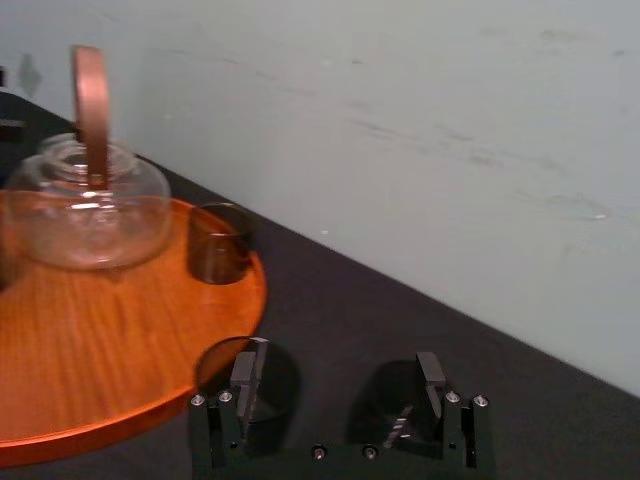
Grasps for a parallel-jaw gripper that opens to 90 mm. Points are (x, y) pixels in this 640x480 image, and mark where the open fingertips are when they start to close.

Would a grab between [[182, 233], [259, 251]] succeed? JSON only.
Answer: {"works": true}

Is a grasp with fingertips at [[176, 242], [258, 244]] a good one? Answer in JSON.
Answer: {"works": true}

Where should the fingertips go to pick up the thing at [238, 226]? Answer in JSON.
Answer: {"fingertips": [[175, 238], [261, 248]]}

